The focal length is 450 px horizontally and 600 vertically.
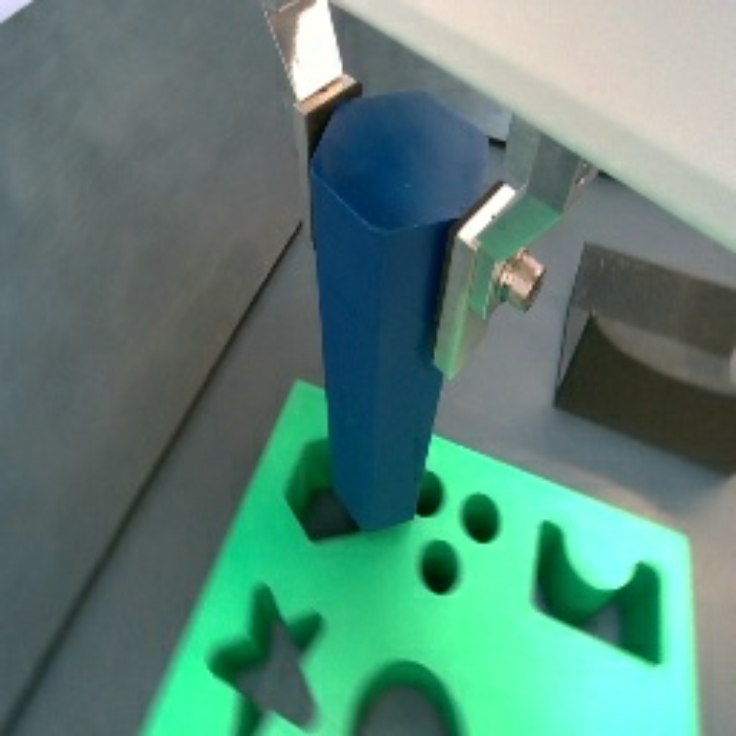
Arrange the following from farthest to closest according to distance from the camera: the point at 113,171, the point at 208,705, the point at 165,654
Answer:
the point at 113,171 → the point at 165,654 → the point at 208,705

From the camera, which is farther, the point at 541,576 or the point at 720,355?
the point at 720,355

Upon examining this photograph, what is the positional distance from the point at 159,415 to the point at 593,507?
0.913 feet

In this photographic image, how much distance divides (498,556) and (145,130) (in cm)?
32.3

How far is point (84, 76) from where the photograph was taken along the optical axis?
11.99 inches

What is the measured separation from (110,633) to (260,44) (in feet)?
1.258

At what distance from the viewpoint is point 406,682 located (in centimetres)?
23.5

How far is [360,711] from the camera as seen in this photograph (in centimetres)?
22.2

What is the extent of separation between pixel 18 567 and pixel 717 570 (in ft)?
1.345

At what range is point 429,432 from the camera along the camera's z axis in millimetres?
183

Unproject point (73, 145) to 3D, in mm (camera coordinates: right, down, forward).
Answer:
(-189, -112, 295)

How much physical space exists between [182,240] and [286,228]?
0.104m

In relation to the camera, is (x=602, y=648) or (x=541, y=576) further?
(x=541, y=576)

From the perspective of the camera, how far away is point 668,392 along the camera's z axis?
279 millimetres

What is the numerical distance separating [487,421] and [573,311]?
0.105m

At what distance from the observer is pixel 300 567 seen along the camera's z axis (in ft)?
0.758

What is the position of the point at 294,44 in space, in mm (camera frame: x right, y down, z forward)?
(-18, -69, 126)

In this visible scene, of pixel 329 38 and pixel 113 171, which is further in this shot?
pixel 113 171

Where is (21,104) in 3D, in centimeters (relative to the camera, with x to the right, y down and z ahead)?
(-21.2, -12.5, 28.0)

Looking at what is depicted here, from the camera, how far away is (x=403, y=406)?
16.4 cm

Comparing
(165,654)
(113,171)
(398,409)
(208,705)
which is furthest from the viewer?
(113,171)

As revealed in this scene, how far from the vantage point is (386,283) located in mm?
122

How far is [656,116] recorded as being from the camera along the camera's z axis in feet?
0.198
